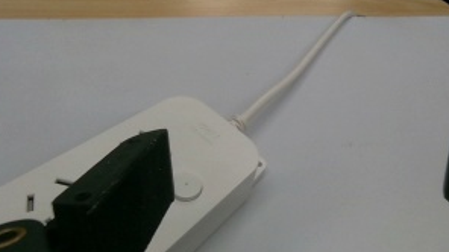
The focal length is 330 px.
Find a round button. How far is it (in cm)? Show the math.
Pixel: (188, 184)
Edge pixels: (188, 173), (188, 201)
Size in the image = 201 − 173 = 28 px
Physical size ≈ 1.3 cm
Depth = focal length × physical size ÷ size in the image = 330 × 1.3 ÷ 28 = 15.3 cm
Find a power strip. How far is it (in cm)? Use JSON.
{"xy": [217, 163], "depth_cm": 16.6}
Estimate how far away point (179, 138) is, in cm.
17.0
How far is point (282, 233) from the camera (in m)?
0.182
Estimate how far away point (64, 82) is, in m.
0.214
